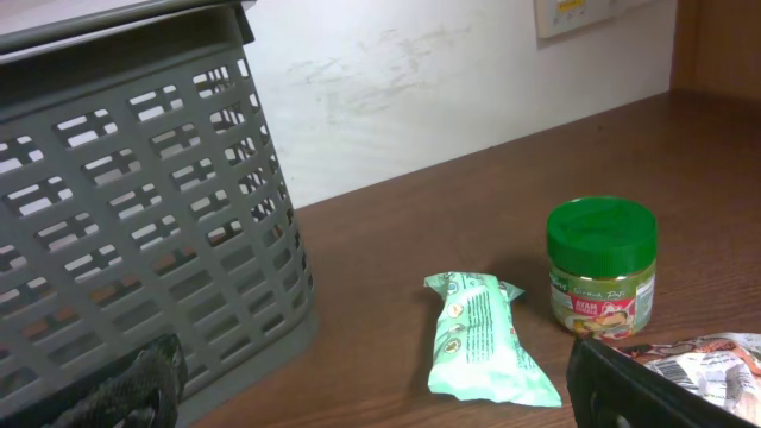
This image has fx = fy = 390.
In the end effector frame, the vertical misalignment between the approach axis and the teal-white packet seen at <484, 369> is 12 centimeters down.
The fingertips would come level with the green-lidded jar seen at <601, 226> after a forward move of 16 centimeters.
The along-axis distance from the fingertips to the teal-white packet seen at <484, 369> works out to 11 centimeters.
Measured left/right from the fingertips, the teal-white packet seen at <484, 369> sits 7 centimeters right.
The green-lidded jar seen at <601, 226> is positioned to the gripper's right.
